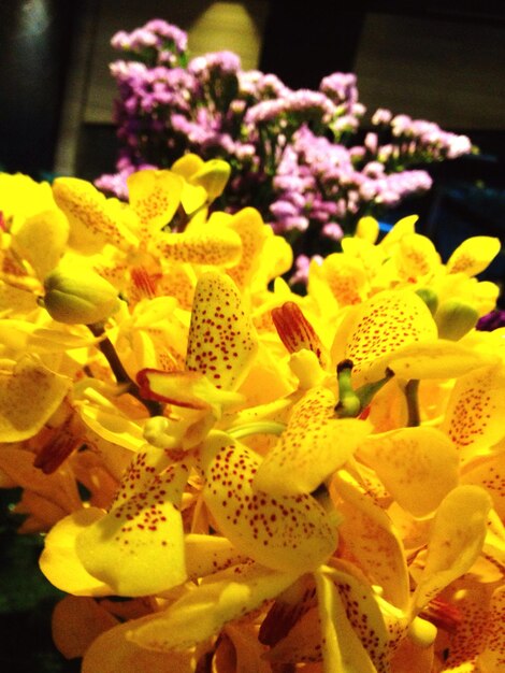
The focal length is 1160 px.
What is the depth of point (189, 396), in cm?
17.2
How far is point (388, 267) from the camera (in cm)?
24.8
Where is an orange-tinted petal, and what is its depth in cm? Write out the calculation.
Pixel: (262, 512)
Edges: (202, 456), (320, 562)
Apparent size = sqrt((320 - 202)^2 + (562 - 456)^2) = 159 px
True size ≈ 2.3 cm
Distance = focal length * true size / apparent size = 1160 * 2.3 / 159 = 16.8 cm
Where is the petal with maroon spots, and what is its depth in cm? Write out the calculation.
Pixel: (211, 607)
Edges: (133, 642), (294, 573)
Apparent size = sqrt((294 - 133)^2 + (642 - 573)^2) = 175 px
True size ≈ 2.5 cm
Distance = focal length * true size / apparent size = 1160 * 2.5 / 175 = 16.6 cm
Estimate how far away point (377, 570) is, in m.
0.185
